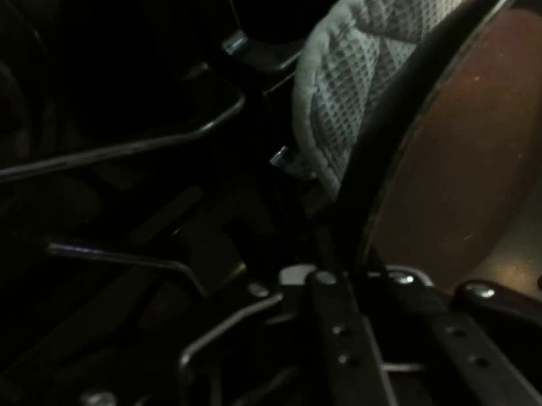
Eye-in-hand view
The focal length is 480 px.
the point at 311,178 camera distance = 9.9 in
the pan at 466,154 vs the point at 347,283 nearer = the point at 347,283
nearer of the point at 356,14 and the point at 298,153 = the point at 356,14
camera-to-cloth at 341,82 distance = 7.9 in
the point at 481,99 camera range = 7.1 in
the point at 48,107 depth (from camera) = 7.5 in
